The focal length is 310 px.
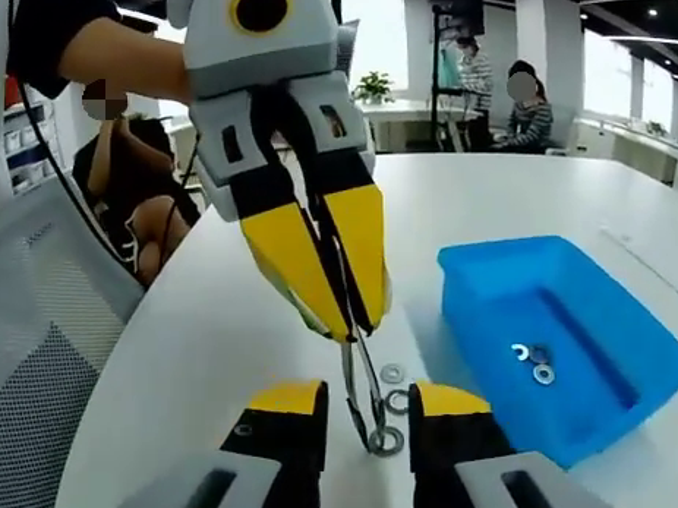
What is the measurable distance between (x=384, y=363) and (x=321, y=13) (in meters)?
0.206

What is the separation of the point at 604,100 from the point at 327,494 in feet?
18.531

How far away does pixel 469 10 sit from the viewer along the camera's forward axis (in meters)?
1.221

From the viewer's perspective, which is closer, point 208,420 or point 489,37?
point 208,420

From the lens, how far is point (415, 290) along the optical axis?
25.8 cm

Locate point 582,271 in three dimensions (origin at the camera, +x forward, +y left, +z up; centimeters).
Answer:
(18.5, -18.6, -1.6)

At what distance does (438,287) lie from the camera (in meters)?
0.258

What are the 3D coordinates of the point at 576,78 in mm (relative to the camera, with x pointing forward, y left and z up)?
(2628, -3016, 2290)

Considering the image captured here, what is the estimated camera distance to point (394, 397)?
0.169m

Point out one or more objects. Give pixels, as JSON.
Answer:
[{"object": "mesh chair", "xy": [5, 371]}, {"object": "metal tweezers", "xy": [358, 382]}, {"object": "washer", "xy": [385, 439]}]

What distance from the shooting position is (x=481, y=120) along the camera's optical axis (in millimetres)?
2001

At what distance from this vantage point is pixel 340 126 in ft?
0.417

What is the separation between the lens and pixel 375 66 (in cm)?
360.3

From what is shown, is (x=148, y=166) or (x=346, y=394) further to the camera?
(x=148, y=166)

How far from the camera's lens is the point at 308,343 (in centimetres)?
21.5

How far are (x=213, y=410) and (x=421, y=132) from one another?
269.6cm

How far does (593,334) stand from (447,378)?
121 mm

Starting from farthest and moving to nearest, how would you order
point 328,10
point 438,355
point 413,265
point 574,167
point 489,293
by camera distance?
1. point 574,167
2. point 413,265
3. point 489,293
4. point 438,355
5. point 328,10
